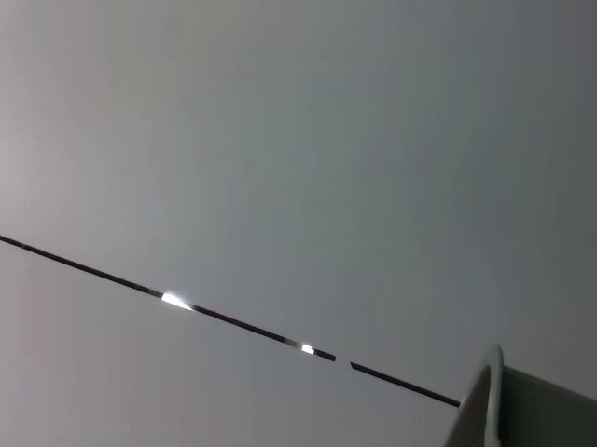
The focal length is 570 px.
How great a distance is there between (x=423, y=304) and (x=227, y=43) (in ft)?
0.822

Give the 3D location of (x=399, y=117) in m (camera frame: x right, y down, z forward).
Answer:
(0.079, -0.080, 0.418)

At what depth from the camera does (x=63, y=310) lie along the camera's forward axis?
1.513 ft

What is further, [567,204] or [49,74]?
[49,74]

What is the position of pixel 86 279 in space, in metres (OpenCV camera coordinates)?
(-0.165, 0.043, 0.459)

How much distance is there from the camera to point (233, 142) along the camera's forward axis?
0.440m

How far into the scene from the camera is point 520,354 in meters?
0.402

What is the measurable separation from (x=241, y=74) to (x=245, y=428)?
27.3 centimetres

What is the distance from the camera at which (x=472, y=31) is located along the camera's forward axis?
41.0 centimetres

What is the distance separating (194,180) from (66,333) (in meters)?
0.162

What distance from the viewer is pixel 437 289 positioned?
41.3 cm

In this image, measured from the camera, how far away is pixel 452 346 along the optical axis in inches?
16.17

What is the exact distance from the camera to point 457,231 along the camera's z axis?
16.14 inches

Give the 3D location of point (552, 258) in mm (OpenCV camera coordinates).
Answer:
(181, 23, 399)

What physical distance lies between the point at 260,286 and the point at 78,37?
0.846 ft

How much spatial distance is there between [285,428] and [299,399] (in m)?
0.024

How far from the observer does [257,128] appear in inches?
17.21

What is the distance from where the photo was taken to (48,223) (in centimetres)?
46.5

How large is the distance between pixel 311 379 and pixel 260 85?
228 mm
